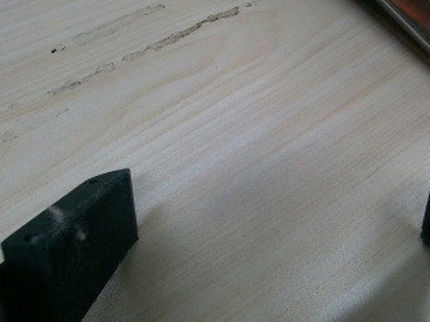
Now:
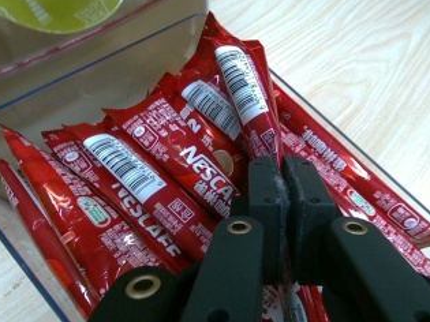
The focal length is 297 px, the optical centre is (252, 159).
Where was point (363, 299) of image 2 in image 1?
on the gripper
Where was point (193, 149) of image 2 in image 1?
out of view
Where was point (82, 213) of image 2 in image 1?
out of view
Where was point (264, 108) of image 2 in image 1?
out of view
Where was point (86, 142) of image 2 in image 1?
out of view
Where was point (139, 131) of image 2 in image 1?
out of view
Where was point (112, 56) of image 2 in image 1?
out of view
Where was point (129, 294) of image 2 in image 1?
on the gripper
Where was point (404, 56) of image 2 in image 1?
out of view
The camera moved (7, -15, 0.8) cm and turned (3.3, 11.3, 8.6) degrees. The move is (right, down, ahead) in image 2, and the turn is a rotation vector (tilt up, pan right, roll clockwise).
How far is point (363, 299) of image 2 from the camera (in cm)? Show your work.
In image 1: it moves with the camera, so can't triangulate
Estimated depth: about 5.3 cm
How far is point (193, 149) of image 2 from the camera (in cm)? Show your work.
In image 1: out of view, so can't triangulate
Estimated depth: about 12.7 cm
